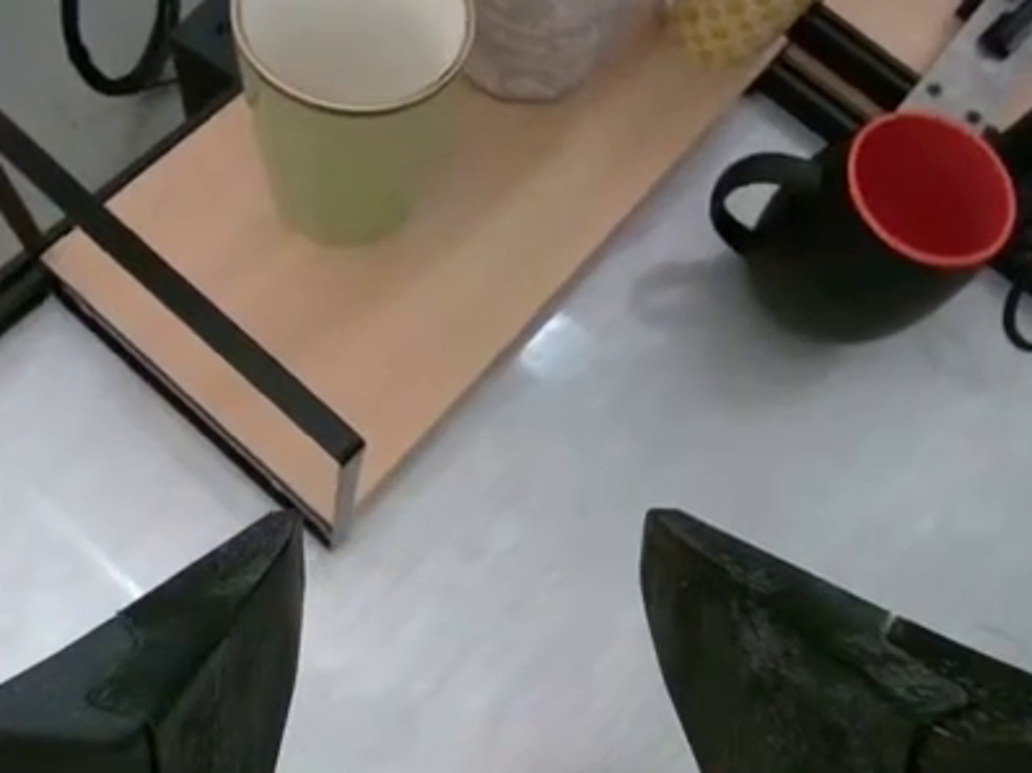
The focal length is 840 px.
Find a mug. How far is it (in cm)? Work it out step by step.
Pixel: (844, 211)
Opposite edges: (844, 141), (900, 327)
Span in pixels = sqrt((900 - 844)**2 + (327 - 141)**2) = 194 px
Real span ~ 10.0 cm
Depth = focal length * real span / span in pixels = 840 * 10.0 / 194 = 43.3 cm
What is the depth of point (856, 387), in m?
0.487
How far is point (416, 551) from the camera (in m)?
0.428
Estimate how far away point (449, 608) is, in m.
0.421
